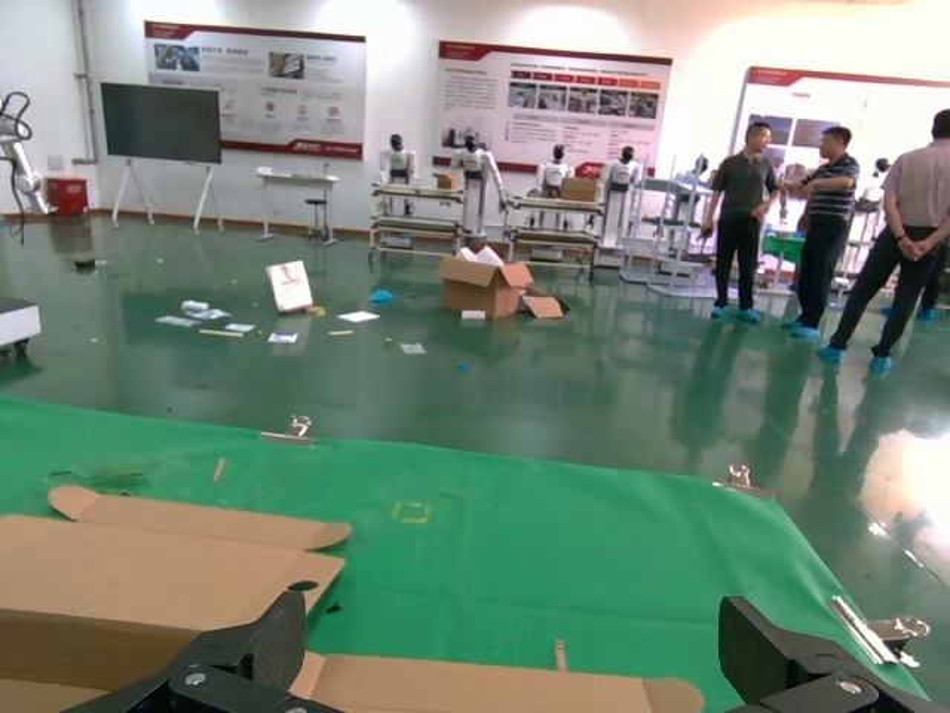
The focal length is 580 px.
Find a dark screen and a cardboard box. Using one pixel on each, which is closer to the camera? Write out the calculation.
Dark screen: at (159, 122), depth ≈ 610.4 cm
Cardboard box: at (480, 284), depth ≈ 428.5 cm
Compare the depths: 428.5 < 610.4
Answer: cardboard box
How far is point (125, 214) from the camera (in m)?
6.523
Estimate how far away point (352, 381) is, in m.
3.074
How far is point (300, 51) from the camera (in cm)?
593.5
